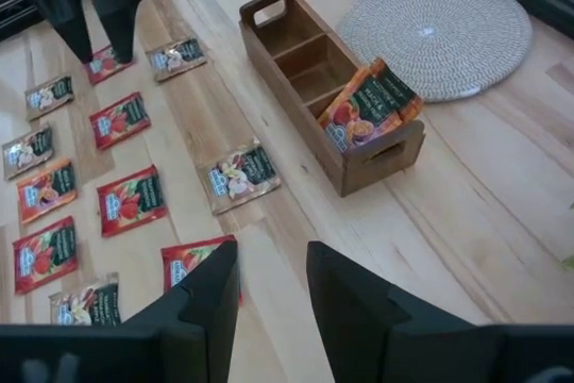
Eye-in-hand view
Looking at the image, the red tea sachet near (44, 250) is positioned relative to the orange tea sachet near (360, 117) in this vertical direction: down.
In the image, the orange tea sachet near (360, 117) is, relative to the red tea sachet near (44, 250), on the right.
